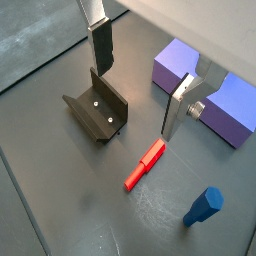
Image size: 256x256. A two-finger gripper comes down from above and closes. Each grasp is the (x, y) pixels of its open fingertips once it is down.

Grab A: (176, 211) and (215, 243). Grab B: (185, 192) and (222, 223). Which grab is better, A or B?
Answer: B

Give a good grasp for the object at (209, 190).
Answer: [[193, 187], [215, 227]]

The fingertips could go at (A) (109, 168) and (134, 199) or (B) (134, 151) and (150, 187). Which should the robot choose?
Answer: B

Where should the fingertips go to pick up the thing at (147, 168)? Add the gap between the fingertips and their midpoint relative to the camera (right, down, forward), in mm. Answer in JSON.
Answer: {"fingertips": [[136, 156], [152, 176]], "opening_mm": 44, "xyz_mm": [38, 57, 309]}

